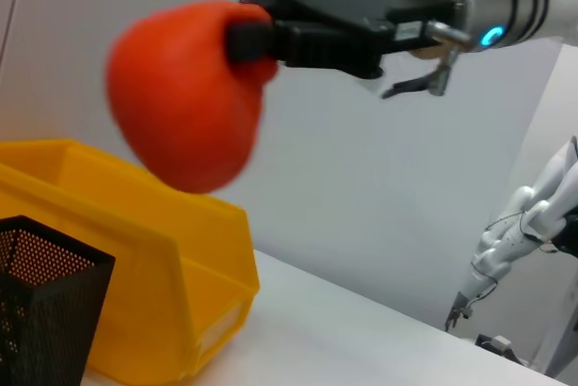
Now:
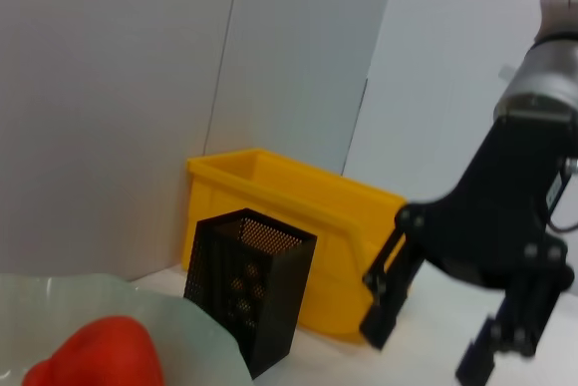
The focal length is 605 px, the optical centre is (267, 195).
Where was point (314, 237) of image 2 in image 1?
[111, 259]
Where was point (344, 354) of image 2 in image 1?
out of view
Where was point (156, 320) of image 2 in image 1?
out of view
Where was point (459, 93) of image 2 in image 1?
[317, 99]
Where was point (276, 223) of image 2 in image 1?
[62, 238]
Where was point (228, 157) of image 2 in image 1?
[20, 146]
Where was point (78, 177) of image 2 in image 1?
out of view
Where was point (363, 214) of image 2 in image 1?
[195, 229]
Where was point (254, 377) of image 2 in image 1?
out of view
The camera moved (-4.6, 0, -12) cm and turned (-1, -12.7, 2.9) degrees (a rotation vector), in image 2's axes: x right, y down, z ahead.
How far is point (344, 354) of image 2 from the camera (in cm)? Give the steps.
Match in image 1: out of view, so can't triangulate
Depth by eye ≈ 54.4 cm
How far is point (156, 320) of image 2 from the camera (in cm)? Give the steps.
Match in image 1: out of view, so can't triangulate
Depth by eye ≈ 44.6 cm
